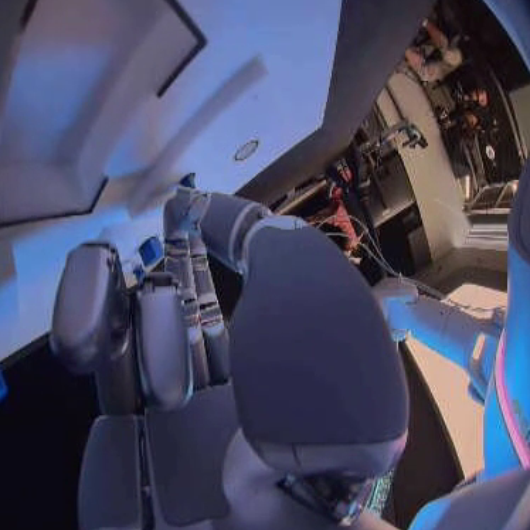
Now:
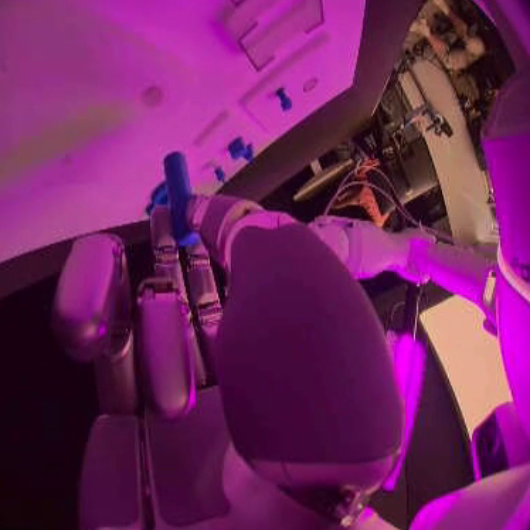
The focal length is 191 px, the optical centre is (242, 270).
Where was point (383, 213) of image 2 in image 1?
[357, 234]
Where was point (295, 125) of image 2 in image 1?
[242, 187]
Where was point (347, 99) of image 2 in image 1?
[315, 142]
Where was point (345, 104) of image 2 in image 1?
[312, 147]
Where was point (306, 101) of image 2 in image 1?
[250, 165]
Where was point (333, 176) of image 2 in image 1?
[307, 198]
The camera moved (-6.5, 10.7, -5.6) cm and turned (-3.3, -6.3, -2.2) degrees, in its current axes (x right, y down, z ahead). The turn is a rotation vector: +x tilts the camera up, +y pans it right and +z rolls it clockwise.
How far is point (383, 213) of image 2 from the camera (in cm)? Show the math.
Match in image 1: (357, 234)
Lens distortion: too large to triangulate
Depth: about 125.3 cm
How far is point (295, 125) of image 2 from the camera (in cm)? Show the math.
Match in image 1: (242, 187)
Lens distortion: too large to triangulate
Depth: about 30.4 cm
